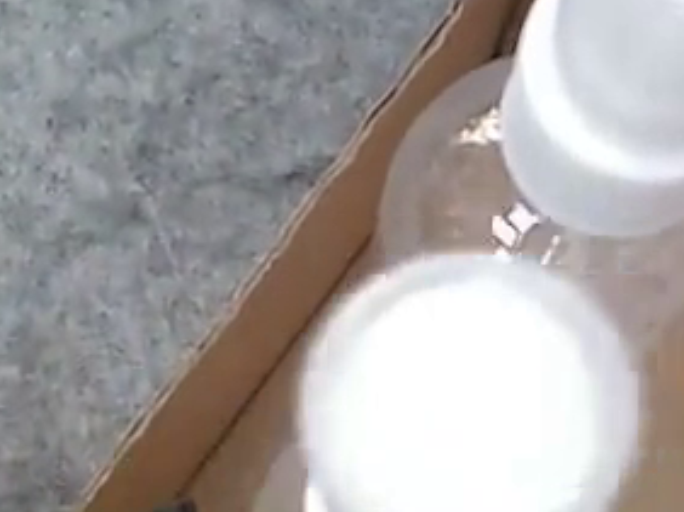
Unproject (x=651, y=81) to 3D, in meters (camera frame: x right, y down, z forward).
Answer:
(0.024, -0.013, 0.086)

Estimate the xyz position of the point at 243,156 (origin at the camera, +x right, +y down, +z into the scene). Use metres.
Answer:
(-0.021, -0.021, 0.235)

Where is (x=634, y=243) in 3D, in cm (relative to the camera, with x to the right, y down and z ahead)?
(2.9, -0.1, 10.8)

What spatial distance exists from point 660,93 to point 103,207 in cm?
15.9

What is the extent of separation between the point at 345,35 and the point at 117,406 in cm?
9.7

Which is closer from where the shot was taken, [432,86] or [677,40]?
[677,40]

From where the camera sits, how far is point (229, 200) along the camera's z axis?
0.757 ft

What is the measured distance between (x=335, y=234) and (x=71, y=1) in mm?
94

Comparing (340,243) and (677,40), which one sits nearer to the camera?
(677,40)

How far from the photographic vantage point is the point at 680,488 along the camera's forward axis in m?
0.208

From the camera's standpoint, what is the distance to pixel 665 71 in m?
0.085

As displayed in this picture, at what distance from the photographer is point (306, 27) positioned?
0.249m

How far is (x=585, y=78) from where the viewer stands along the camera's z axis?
0.297ft

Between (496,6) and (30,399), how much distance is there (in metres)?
0.116

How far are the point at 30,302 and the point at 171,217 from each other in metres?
0.033

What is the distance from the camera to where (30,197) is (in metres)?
0.228

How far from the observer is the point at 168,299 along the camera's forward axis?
221mm

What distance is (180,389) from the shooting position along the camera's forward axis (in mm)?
162

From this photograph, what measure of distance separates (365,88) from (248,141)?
2.9cm

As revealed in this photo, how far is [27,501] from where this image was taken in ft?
0.662
